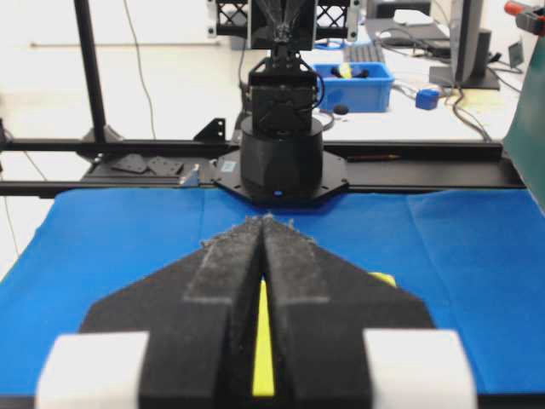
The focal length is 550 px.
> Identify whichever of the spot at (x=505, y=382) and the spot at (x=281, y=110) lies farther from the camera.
the spot at (x=281, y=110)
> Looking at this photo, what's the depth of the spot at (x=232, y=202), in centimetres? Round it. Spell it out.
seventy-eight centimetres
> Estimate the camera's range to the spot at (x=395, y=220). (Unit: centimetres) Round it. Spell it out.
seventy-four centimetres
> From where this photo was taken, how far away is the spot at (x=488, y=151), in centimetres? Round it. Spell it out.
ninety-three centimetres
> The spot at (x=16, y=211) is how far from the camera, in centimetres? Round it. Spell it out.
eighty-three centimetres
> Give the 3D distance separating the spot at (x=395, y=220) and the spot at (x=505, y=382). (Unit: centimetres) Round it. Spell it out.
twenty-nine centimetres
